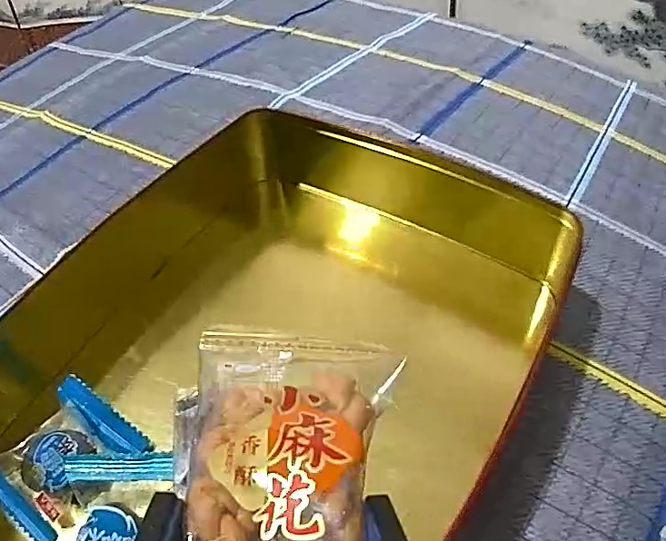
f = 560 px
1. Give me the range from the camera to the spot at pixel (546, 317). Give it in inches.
9.5 in
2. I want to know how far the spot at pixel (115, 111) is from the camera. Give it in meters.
0.396 m
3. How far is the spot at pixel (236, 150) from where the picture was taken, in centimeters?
28.2 cm
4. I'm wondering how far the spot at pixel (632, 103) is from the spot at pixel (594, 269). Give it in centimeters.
23.1 cm
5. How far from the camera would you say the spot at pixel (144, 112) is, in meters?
0.391 m
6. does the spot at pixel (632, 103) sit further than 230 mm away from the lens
Yes
